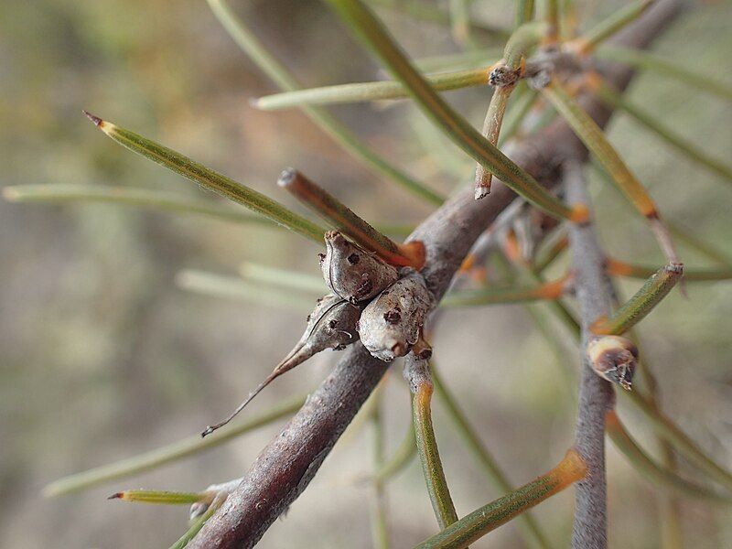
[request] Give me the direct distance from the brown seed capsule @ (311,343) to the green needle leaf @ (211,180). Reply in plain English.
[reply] ~13 millimetres
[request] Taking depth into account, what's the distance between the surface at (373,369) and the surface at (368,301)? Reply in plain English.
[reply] Close to 6 millimetres.
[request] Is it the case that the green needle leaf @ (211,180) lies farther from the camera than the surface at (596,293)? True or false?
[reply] False
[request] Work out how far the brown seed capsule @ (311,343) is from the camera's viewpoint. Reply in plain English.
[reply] Approximately 51 millimetres.
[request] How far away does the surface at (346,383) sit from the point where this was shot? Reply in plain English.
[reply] Depth: 55 millimetres.
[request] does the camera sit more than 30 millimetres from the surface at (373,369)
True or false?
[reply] True
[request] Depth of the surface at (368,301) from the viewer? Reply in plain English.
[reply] Close to 54 millimetres.
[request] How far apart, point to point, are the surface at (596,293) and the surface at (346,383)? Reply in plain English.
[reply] Estimated: 27 millimetres.
